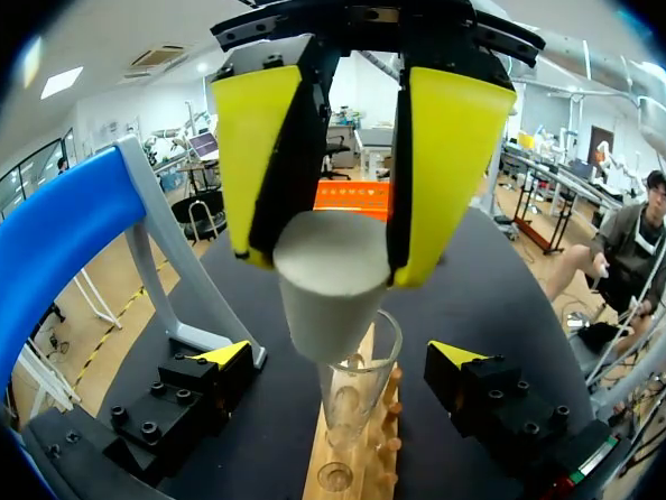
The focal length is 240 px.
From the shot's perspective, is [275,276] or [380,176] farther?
[380,176]

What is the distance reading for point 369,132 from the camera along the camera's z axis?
2.17 meters

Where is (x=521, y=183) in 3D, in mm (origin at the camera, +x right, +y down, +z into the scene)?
(3365, -1235, 3152)

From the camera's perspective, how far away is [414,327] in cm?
29.1

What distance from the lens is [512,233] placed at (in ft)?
5.95

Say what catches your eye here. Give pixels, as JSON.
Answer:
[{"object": "clear glass test tube", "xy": [357, 390]}, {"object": "white tapered stopper", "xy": [329, 292]}]

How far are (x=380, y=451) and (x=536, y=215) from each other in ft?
11.58

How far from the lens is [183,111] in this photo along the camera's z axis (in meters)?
4.09

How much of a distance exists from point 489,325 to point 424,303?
0.352 feet

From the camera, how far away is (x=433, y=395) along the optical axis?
20.9cm

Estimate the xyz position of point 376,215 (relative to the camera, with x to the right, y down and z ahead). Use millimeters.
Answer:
(71, -57, 388)

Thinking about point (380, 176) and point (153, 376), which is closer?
point (153, 376)

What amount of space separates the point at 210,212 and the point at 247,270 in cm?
88.7

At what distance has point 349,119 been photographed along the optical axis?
344.8 centimetres

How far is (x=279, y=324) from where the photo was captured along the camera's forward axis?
30.8 centimetres

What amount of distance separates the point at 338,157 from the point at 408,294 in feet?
12.33

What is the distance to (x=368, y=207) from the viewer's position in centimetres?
52.8

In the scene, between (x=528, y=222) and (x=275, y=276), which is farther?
(x=528, y=222)
